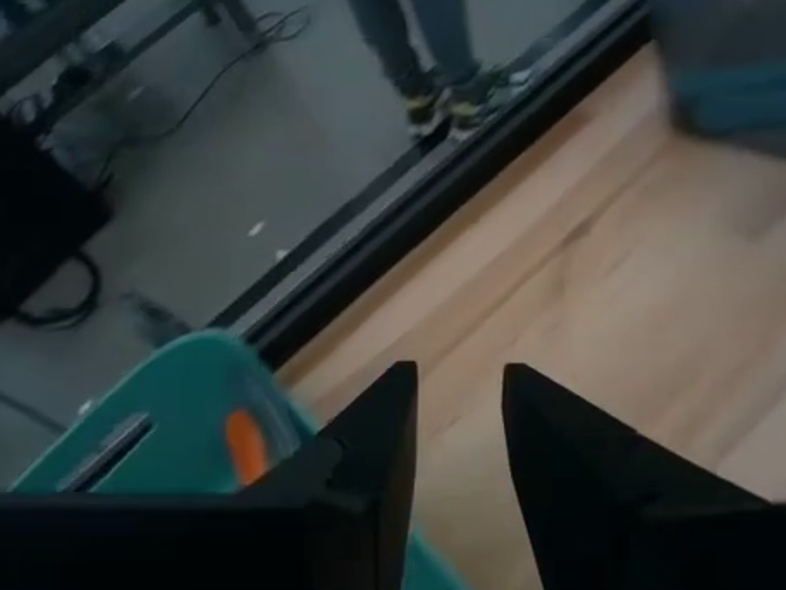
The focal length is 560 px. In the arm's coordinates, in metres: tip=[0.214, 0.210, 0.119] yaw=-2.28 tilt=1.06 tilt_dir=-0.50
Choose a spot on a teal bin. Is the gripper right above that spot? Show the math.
Teal bin: pixel (205, 377)
Going straight down, the gripper lands at: (569, 553)
Offset right in the picture ≈ -0.130 m
Offset up in the picture ≈ 0.066 m
Picture right, in the arm's axes = (cos(yaw), sin(yaw)) = (cos(-2.28), sin(-2.28)) = (-0.651, -0.759)
Picture up, in the arm's axes = (-sin(yaw), cos(yaw)) = (0.759, -0.651)
Move = offset right × picture right + offset up × picture up = -0.130 × (-0.651, -0.759) + 0.066 × (0.759, -0.651) = (0.135, 0.056) m
Target = tip + move = (0.214, 0.210) + (0.135, 0.056) = (0.349, 0.266) m
Distance to move = √(0.135² + 0.056²) = 0.146 m
Lined up (within 0.02 m)? 0.146 ≥ 0.02, so no
